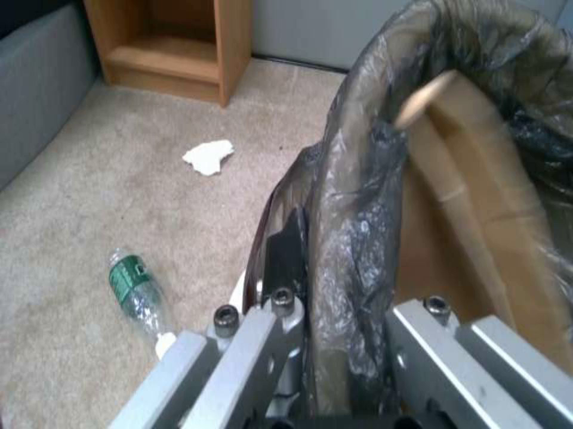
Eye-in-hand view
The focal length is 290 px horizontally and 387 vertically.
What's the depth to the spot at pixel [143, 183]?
That's 67.6 centimetres.
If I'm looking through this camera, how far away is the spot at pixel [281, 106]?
Close to 93.6 centimetres.
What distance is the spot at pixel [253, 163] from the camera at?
75.7 centimetres.
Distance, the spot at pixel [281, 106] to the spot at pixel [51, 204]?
63.1 centimetres or so.
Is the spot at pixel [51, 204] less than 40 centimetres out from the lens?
no
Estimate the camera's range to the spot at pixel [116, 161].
It's about 71.2 centimetres away.
